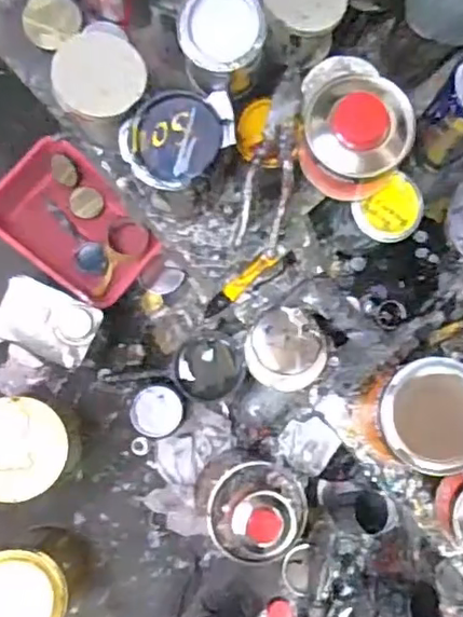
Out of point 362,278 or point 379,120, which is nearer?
point 379,120

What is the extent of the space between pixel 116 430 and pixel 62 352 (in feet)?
0.89

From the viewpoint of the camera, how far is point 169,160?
0.62 m

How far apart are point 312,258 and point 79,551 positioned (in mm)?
814

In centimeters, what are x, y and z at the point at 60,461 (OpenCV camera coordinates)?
(-28.2, 25.4, 104.6)

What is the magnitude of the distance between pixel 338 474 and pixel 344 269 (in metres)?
0.66

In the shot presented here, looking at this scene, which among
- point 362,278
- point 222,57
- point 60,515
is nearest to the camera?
point 222,57

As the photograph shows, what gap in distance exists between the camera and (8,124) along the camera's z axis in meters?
1.66

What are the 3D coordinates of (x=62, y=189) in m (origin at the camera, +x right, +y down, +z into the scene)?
(-0.360, -0.253, 1.366)

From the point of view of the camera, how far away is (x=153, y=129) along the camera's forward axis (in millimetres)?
622

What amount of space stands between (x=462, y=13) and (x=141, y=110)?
33.3 centimetres

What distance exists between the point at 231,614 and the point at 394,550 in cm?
35.1

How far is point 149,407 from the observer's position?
3.800 ft

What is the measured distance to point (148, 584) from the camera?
1.20 meters

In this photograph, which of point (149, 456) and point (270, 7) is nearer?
point (270, 7)

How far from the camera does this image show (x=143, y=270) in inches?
50.97

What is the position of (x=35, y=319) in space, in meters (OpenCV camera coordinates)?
(-0.318, 0.020, 1.036)

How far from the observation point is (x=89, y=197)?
52.31 inches

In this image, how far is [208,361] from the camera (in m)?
1.22

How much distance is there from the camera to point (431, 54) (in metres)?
0.70

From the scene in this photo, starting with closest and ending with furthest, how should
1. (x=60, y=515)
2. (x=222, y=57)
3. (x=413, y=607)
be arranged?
(x=222, y=57)
(x=413, y=607)
(x=60, y=515)

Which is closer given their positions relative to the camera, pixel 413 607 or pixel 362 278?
pixel 362 278

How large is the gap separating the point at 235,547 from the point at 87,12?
79.4 centimetres
